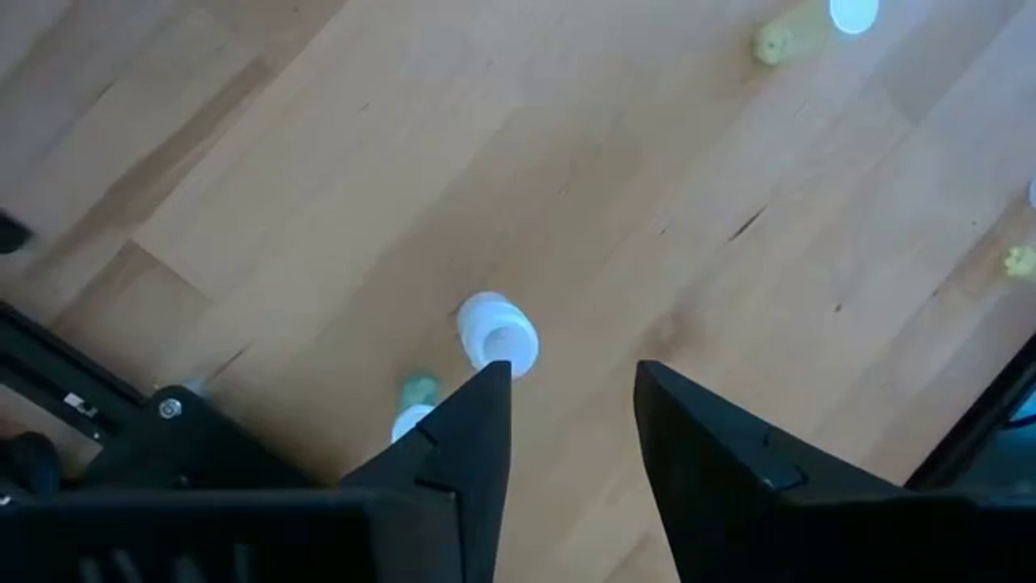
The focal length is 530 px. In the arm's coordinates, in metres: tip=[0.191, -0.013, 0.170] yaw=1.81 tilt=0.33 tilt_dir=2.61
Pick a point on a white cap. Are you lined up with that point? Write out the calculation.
White cap: pixel (497, 332)
Spot straight below the gripper: (463, 294)
Error right in the image: about 0.008 m
Error up in the image: about -0.012 m
Image right, in the arm's axes = (cos(yaw), sin(yaw)) = (cos(1.81), sin(1.81)) = (-0.237, 0.972)
Image up, in the arm's axes = (-sin(yaw), cos(yaw)) = (-0.972, -0.237)
Move = error right * image right + error up * image up = 0.008 * (-0.237, 0.972) + (-0.012) * (-0.972, -0.237) = (0.010, 0.011) m
New position = tip + move = (0.191, -0.013) + (0.010, 0.011) = (0.201, -0.002) m
Distance to move = sqrt(0.010^2 + 0.011^2) = 0.015 m
Lined up (within 0.02 m)? 0.015 < 0.02, so yes
